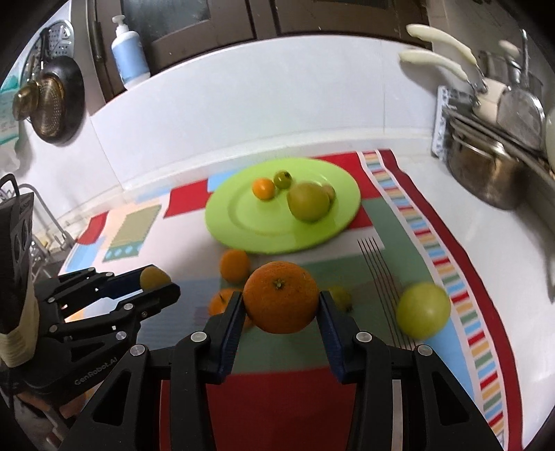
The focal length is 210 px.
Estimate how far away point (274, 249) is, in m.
0.224
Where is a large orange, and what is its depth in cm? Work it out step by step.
Location: (280, 293)
Edges: (243, 297), (318, 297)
Size in the image = 318 - 243 = 75 px
Actual size ~ 3.8 cm
Depth = focal length * actual size / size in the image = 210 * 3.8 / 75 = 10.6 cm
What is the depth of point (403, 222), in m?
0.244
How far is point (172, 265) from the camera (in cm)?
25.8
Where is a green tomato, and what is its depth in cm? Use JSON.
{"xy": [425, 304], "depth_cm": 12.8}
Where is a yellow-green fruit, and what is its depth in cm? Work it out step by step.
Location: (307, 199)
Edges: (287, 202), (329, 202)
Size in the image = 329 - 287 = 42 px
Actual size ~ 4.9 cm
Depth = focal length * actual size / size in the image = 210 * 4.9 / 42 = 24.5 cm
